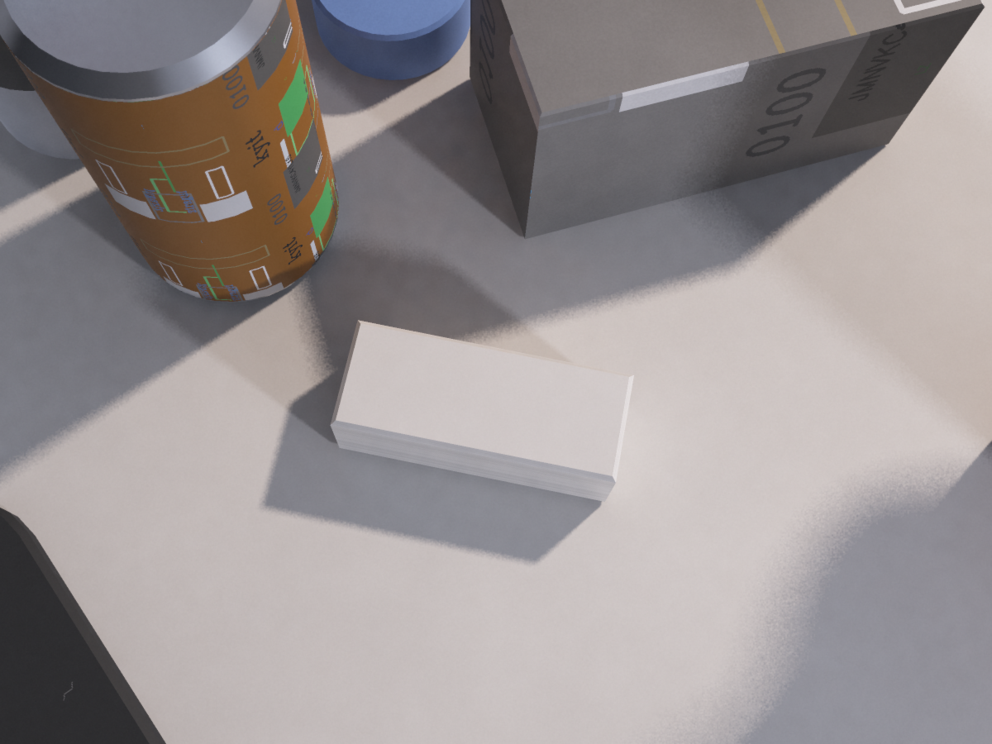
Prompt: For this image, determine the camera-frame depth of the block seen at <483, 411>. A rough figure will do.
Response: Its depth is about 31 cm.

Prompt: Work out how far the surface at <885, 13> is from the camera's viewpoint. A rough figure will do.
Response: 30 cm from the camera.

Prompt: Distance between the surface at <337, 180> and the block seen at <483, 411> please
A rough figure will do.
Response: I get 10 cm.

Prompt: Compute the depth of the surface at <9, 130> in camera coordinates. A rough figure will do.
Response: It's about 36 cm away.

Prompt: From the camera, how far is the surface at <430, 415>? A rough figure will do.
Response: That's 31 cm.

